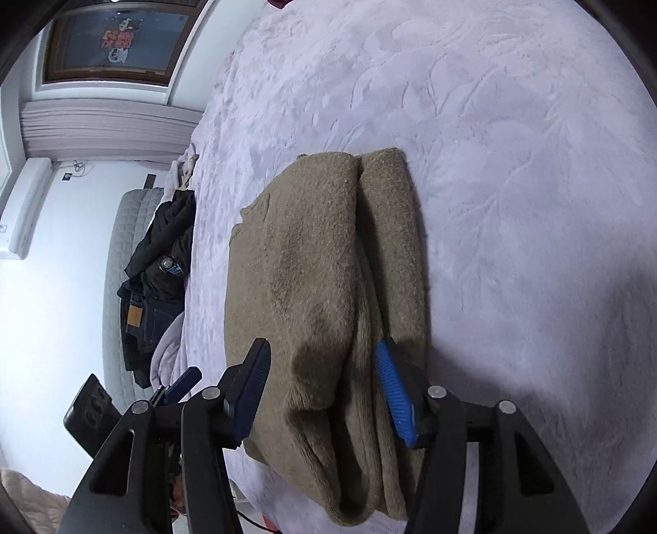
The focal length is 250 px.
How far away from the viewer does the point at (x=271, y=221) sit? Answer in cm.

19 cm

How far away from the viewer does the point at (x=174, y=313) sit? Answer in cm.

88 cm

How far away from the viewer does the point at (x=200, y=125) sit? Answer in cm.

109 cm

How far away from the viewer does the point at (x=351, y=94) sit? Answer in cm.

17 cm

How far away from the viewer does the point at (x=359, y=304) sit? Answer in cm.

13 cm

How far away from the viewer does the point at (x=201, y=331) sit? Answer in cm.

62 cm

